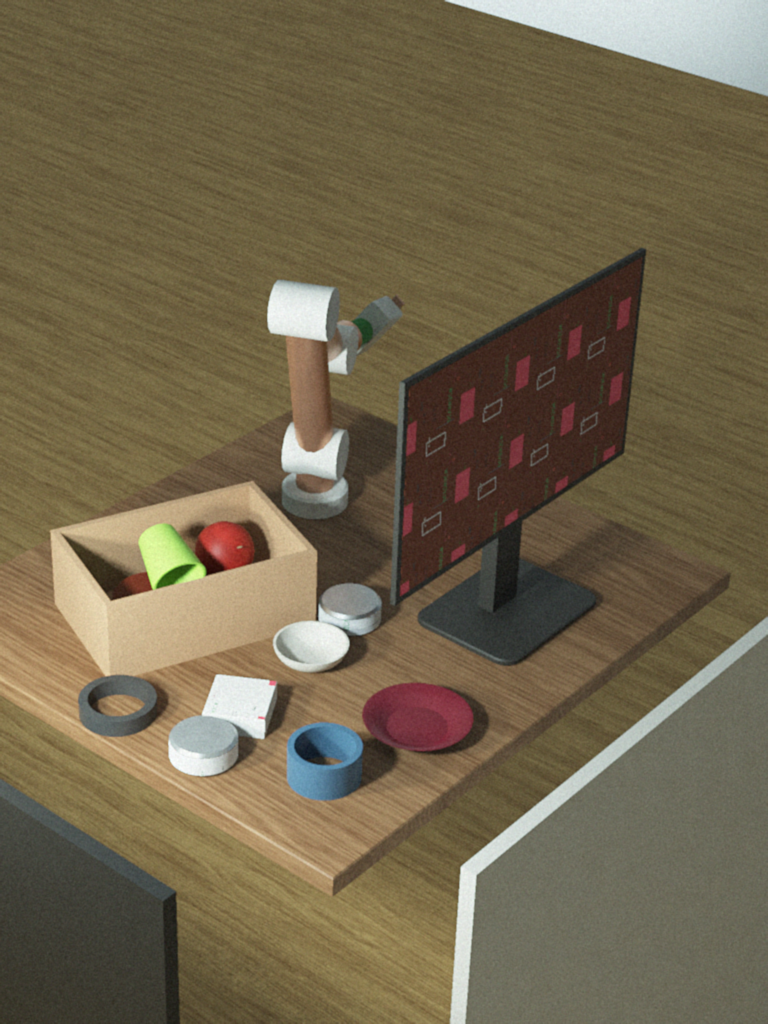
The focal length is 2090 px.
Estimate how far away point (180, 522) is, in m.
2.893
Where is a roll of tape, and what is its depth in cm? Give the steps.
Position in the image: (327, 775)
Edges: (287, 762), (361, 762)
Apparent size = 361 - 287 = 74 px
Physical size ≈ 9.0 cm
Distance = focal length · physical size / apparent size = 2090 · 9.0 / 74 = 254.2 cm
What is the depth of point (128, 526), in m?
2.853
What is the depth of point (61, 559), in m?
2.791
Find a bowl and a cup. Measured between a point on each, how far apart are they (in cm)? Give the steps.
Bowl: pixel (311, 646), depth ≈ 279.6 cm
Cup: pixel (168, 557), depth ≈ 274.7 cm
Difference in the image plane ≈ 22.2 cm
Depth difference = 279.6 - 274.7 = 4.9 cm
Total distance = √(difference in the image plane² + depth difference²) = √(22.2² + 4.9²) = 22.7 cm
